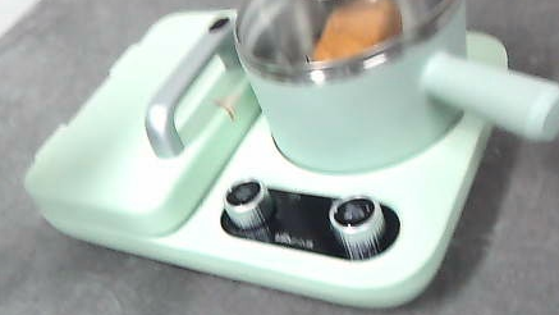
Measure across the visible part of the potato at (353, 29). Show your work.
True span ≈ 6.1 cm
Edges: (314, 50), (395, 9)
Span in the image = √((395 − 314)² + (50 − 9)²) = 91 px
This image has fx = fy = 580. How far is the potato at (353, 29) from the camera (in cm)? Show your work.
Depth = focal length × true span / span in the image = 580 × 6.1 / 91 = 38.9 cm
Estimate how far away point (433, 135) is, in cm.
39.6
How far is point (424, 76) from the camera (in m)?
0.358
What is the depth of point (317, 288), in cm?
37.9
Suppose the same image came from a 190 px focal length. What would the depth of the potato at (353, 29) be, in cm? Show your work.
Depth = focal length × true span / span in the image = 190 × 6.1 / 91 = 12.7 cm
